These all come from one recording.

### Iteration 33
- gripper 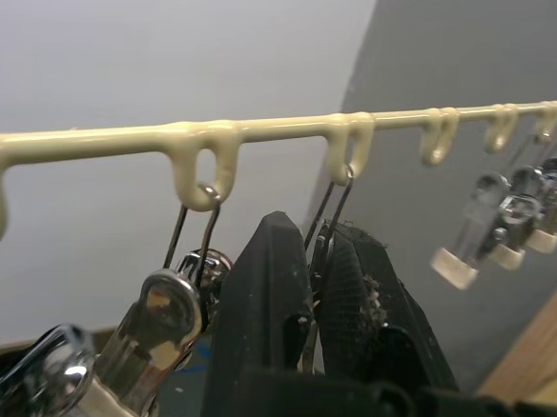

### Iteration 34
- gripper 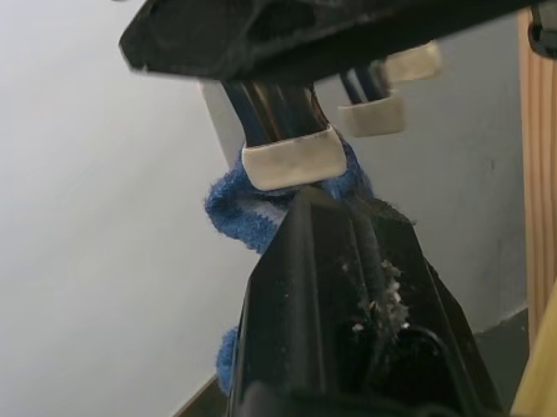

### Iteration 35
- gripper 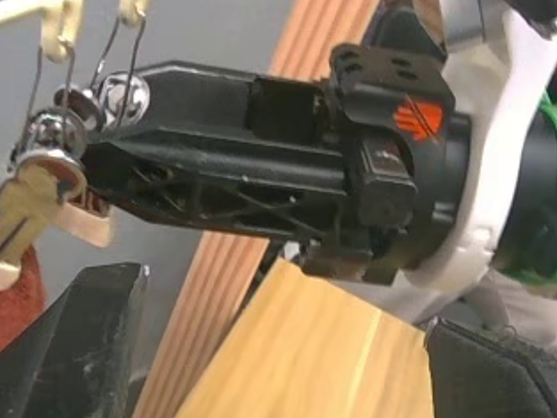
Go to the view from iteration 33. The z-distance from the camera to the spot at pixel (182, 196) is 8.5 cm.
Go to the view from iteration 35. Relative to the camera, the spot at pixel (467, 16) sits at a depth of 15.5 cm.
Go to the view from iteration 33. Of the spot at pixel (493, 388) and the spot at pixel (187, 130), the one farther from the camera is the spot at pixel (493, 388).
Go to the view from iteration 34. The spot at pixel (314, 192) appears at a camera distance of 7.8 cm.
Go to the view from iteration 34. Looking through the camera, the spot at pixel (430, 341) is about 6.2 cm away.
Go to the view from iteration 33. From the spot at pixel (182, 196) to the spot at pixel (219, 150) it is 1.3 cm.
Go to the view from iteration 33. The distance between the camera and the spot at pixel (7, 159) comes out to 6.8 cm.
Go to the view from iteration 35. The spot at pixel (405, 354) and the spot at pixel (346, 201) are 40.9 cm apart.
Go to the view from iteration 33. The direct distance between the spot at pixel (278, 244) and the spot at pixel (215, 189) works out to 2.1 cm.
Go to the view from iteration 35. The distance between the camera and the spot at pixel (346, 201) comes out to 15.8 cm.
